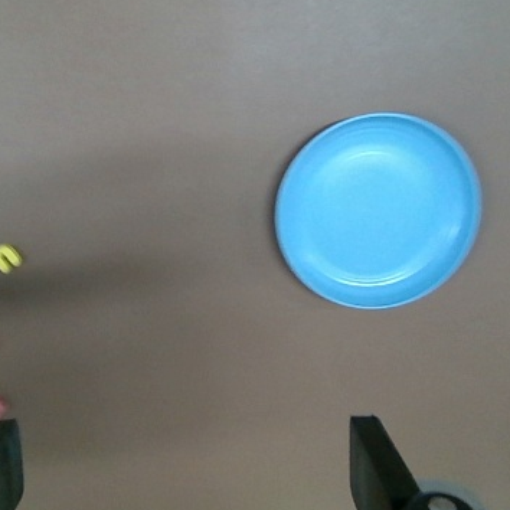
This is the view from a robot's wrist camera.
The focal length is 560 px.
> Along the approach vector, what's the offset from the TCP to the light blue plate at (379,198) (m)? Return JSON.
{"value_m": 0.404}
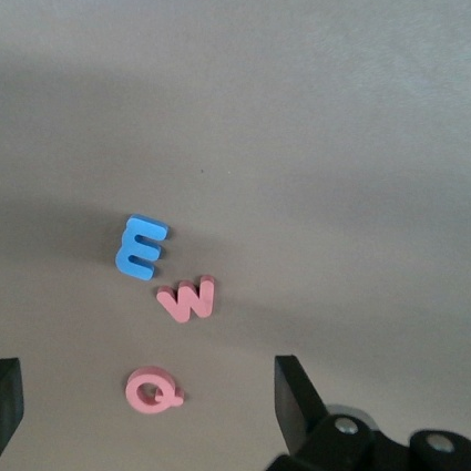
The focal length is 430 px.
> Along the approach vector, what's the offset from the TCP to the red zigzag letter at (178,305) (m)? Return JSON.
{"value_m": 0.099}
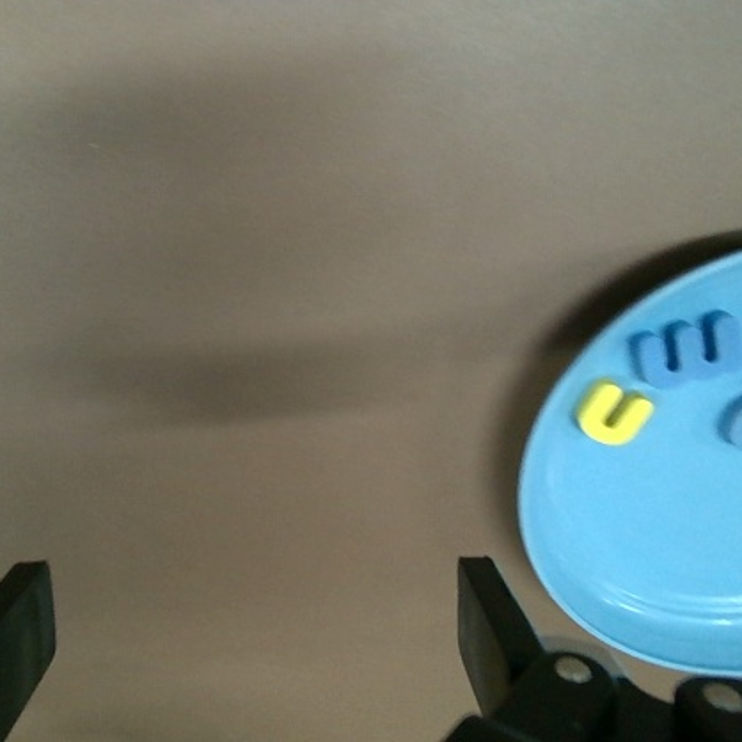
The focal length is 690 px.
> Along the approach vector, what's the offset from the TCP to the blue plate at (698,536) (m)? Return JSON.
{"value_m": 0.125}
